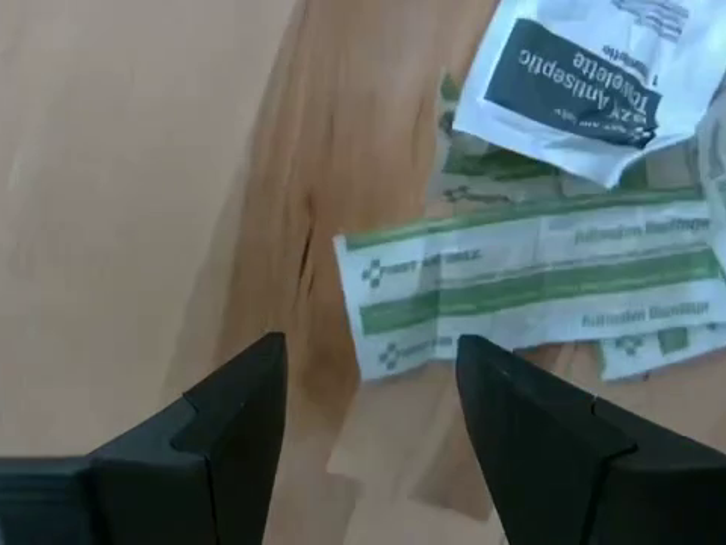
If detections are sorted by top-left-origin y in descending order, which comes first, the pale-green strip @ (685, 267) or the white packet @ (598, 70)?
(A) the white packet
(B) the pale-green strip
(B) the pale-green strip
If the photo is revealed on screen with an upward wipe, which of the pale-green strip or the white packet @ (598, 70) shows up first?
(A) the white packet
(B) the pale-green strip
(B) the pale-green strip
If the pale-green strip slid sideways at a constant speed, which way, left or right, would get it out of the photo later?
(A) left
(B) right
(A) left
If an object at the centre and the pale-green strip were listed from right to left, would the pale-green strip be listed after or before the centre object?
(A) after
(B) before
(B) before
